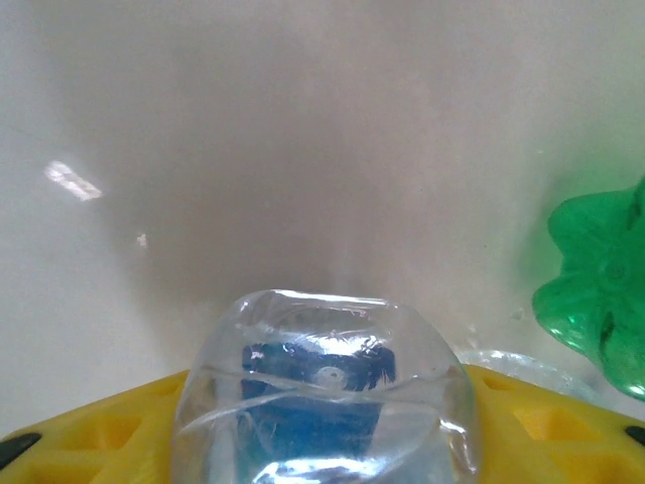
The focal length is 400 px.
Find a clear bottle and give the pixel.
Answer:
[323, 353]

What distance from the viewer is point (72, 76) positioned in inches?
3.45

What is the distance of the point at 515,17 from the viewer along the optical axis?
0.330 feet

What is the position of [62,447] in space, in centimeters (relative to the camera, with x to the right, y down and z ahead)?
(-4.1, 3.2, 6.2)

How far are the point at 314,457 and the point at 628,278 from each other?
0.087 meters

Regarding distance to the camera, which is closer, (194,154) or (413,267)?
(194,154)

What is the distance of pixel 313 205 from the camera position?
0.109 m

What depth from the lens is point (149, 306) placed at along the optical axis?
11.1cm

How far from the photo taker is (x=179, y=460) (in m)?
0.072

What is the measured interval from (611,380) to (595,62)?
85mm

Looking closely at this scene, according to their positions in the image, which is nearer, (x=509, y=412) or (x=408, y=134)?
(x=509, y=412)

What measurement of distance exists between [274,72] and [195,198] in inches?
1.47

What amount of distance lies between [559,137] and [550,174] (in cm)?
1.1

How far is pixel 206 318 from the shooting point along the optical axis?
0.116m

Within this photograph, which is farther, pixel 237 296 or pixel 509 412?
pixel 237 296

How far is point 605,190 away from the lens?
0.125 m

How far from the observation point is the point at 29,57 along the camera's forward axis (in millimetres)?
85

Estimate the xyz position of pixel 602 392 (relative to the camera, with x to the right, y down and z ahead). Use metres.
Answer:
(0.115, 0.062, 0.161)
